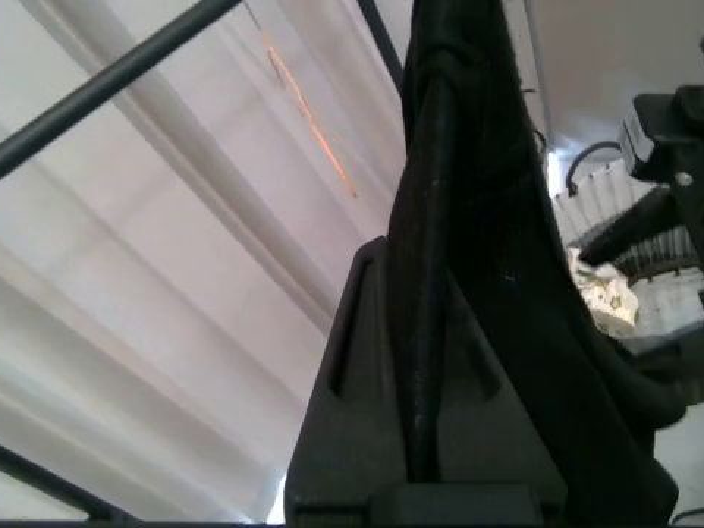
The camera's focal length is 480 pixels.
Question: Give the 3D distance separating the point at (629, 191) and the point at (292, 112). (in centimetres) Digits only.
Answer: 79

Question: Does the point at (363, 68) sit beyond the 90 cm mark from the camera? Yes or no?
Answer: yes

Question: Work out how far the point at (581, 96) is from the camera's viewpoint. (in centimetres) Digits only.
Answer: 161

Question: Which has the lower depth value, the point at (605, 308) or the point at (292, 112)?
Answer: point at (605, 308)

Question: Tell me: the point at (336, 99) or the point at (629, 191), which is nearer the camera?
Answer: point at (629, 191)

